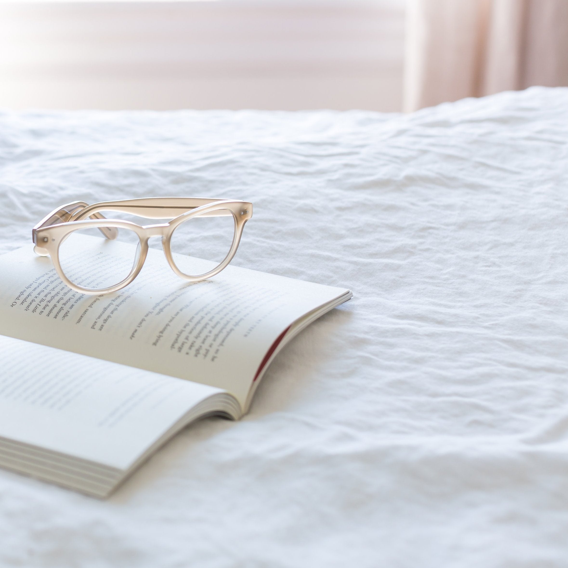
From the eyeglass frame at (144, 209) to the eyeglass temple arm at (68, 215) it is five centimetres.
At its longest, the eyeglass frame at (144, 209) measures roughly fourteen centimetres.
The eyeglass frame at (144, 209) has a depth from the camera of sixty-four centimetres.
